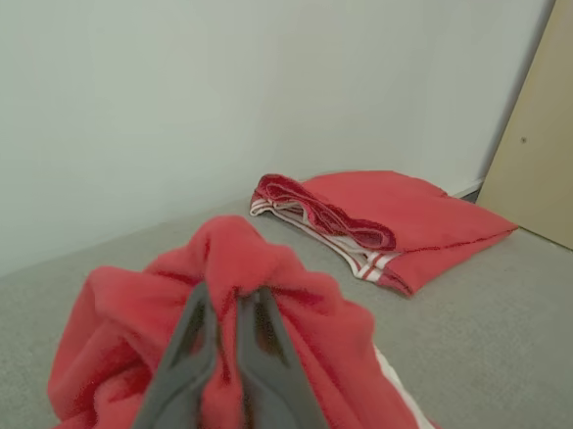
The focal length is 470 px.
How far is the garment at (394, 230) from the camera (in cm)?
40.2
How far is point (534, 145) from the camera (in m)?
1.064
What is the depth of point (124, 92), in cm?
49.5
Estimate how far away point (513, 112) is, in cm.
108.5
